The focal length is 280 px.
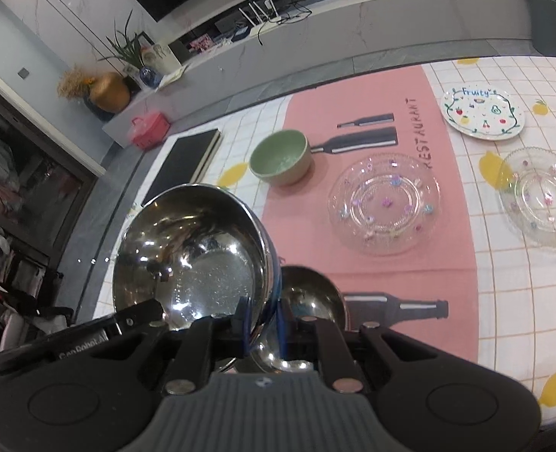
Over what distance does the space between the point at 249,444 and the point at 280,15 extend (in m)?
1.749

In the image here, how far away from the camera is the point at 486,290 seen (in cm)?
23.5

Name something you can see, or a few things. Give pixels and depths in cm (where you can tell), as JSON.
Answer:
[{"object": "clear glass bowl", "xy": [539, 197]}, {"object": "clear glass plate", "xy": [383, 203]}, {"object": "smaller steel bowl", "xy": [309, 292]}, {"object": "green bowl", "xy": [280, 161], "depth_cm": 45.3}, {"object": "white fruit-print plate", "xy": [482, 111], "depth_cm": 33.1}, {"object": "pink mat", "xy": [444, 242], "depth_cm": 28.5}]

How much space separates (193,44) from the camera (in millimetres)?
1598

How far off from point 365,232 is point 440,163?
0.146 meters

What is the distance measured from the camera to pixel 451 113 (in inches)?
13.98

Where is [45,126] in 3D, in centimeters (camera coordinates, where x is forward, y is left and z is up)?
(170.1, 194.0, 86.8)

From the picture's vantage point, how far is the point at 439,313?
0.251 metres

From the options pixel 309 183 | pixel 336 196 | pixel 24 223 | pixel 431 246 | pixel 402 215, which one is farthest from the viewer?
pixel 24 223

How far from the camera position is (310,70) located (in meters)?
1.411

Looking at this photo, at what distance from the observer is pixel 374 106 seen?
17.65 inches

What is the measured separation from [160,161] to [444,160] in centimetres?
67.8

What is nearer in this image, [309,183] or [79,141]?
[309,183]

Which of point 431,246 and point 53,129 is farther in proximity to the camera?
point 53,129

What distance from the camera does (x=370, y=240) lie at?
0.333m

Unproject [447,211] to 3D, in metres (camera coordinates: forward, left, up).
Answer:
(0.301, -0.205, 0.019)

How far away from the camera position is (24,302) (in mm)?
1104

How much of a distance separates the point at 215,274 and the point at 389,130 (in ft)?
1.183
